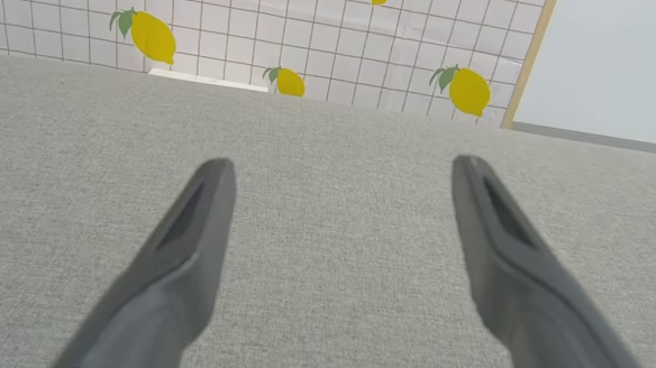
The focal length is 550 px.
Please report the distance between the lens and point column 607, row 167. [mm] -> Around 487 millimeters.
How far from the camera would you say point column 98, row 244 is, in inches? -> Around 11.5 inches.
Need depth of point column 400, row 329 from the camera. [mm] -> Around 282 millimeters.
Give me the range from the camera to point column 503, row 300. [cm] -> Around 8.4 centimeters.
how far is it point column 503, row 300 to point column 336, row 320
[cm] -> Around 20.2 centimeters.
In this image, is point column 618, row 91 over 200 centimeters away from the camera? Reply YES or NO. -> NO.
